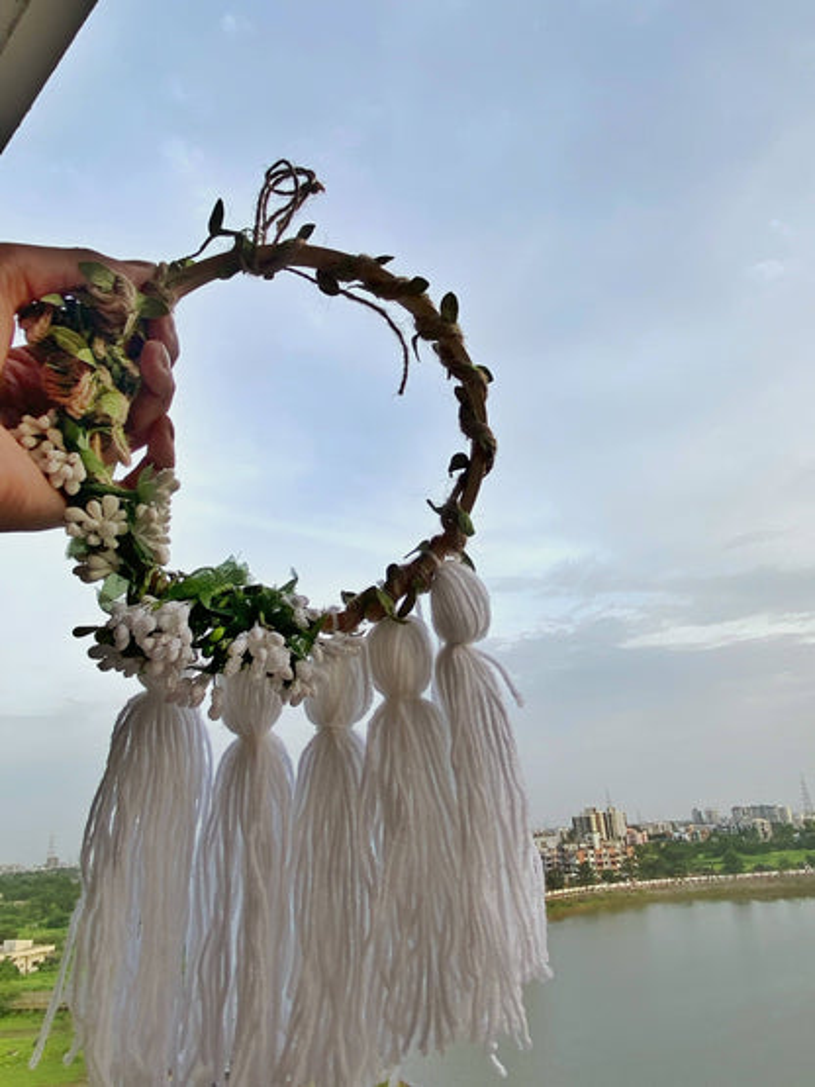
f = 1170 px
The width across the tassel head knot at <459, 604> works out to 2 centimetres.
Measured from the camera, the twig vine wreath at <142, 514> is 40 centimetres away.
The estimated width of the twig vine wreath at <142, 514> is 16 centimetres.
The maximum extent of the cotton yarn tassel at <486, 817> is roughly 17 centimetres.
